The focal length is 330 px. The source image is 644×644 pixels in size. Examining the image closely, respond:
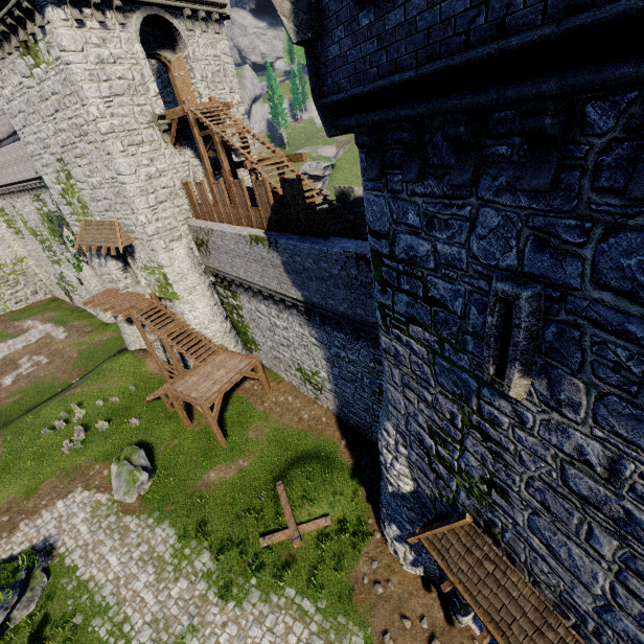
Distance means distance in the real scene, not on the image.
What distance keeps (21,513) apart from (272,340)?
1535cm

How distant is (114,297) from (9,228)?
93.7 ft

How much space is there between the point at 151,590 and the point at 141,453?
6.67m

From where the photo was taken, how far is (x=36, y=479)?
18.7m

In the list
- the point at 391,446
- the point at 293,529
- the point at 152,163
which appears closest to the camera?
the point at 391,446

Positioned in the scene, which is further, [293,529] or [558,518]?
[293,529]

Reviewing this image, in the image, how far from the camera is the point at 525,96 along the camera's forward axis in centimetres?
306

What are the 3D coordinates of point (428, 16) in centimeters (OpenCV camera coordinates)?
(112, -322, 355)

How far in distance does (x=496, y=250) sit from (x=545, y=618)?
22.9ft

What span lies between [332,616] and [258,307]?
46.0 feet

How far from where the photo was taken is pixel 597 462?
168 inches

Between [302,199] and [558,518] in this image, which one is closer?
[558,518]

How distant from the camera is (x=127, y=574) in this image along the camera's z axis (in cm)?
1364

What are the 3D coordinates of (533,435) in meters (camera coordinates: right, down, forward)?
(3.24, 1.74, 5.06)

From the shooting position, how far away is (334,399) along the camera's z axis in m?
17.6

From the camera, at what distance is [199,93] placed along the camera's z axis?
19.7m

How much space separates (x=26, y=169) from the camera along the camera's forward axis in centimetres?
2811

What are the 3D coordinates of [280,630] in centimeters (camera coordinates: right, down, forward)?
(-138, 1038, 1115)

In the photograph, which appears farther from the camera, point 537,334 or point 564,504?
point 564,504

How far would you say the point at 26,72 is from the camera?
55.3ft

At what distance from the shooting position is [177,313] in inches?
840

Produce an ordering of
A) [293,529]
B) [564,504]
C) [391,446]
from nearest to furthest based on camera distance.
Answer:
[564,504]
[391,446]
[293,529]

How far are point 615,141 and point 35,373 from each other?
37932 millimetres
